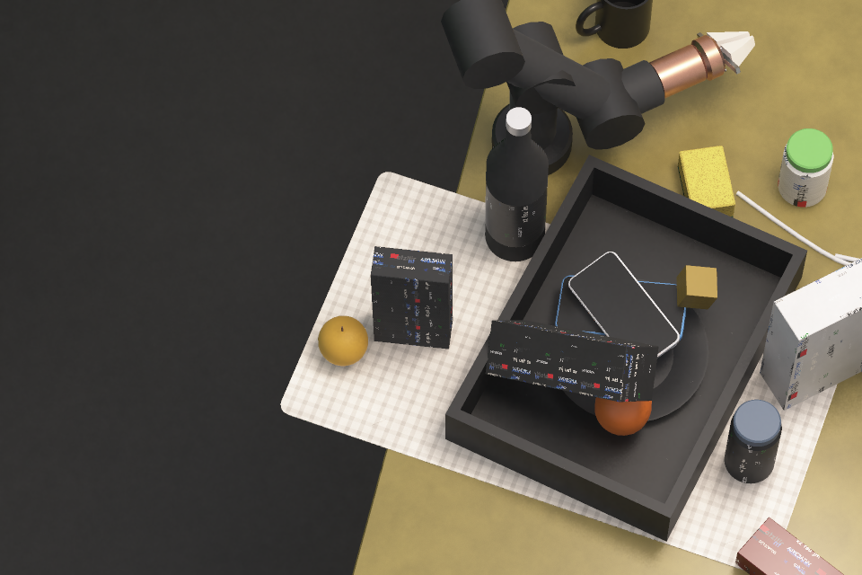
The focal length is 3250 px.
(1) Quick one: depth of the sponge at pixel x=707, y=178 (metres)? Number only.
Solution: 4.1
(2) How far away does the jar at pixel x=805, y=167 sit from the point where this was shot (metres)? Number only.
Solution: 4.0
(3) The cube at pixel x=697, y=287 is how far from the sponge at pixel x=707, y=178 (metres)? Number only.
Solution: 0.2
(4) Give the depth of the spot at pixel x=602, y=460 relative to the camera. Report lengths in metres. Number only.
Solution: 4.0
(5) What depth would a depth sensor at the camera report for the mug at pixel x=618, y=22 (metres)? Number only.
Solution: 4.2
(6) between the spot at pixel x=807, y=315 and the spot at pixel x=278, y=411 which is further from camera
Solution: spot at pixel x=278, y=411
